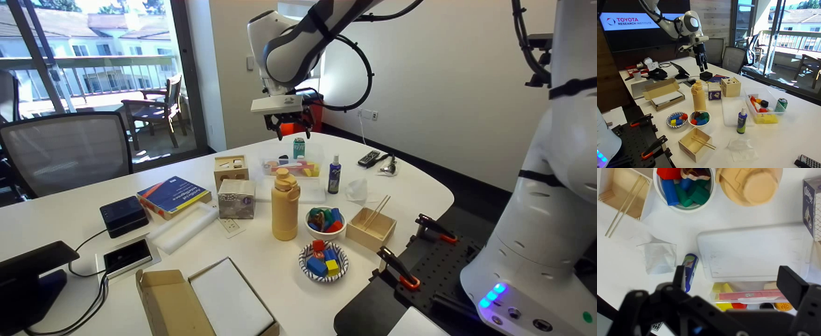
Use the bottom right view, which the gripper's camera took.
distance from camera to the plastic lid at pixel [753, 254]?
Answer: Maybe 53.5 cm.
